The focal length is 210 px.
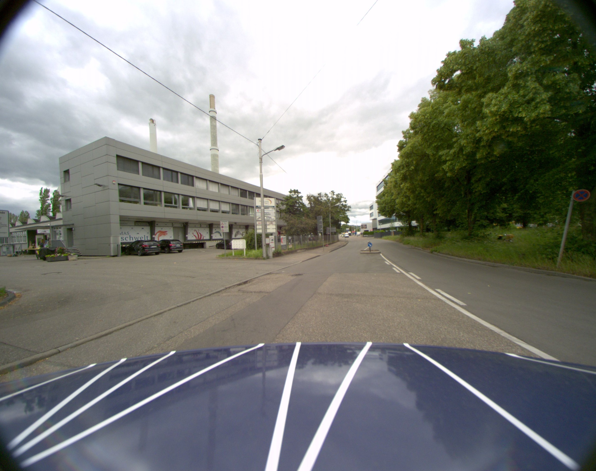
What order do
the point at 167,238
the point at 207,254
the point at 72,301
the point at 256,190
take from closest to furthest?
the point at 72,301
the point at 207,254
the point at 167,238
the point at 256,190

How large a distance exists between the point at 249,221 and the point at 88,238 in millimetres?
23455

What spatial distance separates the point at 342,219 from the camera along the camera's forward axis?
55.5 metres

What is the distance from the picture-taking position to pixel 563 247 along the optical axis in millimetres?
8856

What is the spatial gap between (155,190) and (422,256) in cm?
3060

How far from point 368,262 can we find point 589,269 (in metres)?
8.80

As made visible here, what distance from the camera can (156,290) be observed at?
774 centimetres

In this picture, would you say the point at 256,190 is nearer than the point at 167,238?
No

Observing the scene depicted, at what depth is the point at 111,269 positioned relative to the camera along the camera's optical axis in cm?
1393

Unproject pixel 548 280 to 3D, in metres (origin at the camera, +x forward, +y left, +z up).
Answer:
(7.79, -9.30, -1.57)

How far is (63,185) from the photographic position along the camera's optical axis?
2648 cm

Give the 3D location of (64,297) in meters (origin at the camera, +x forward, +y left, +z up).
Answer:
(7.14, 7.99, -2.05)

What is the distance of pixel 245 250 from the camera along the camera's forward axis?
2033cm

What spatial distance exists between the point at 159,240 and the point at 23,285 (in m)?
20.7

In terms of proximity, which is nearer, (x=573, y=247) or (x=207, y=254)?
(x=573, y=247)

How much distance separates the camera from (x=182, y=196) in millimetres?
30015

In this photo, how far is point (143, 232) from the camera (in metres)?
27.4

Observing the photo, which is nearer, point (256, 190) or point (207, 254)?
point (207, 254)

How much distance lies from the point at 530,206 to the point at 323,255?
54.6ft

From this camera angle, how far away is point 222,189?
36438 mm

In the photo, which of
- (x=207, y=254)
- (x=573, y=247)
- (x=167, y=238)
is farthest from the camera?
(x=167, y=238)

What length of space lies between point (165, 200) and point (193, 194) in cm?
411

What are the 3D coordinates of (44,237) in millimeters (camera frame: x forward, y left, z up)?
(36720, 44596, 76)
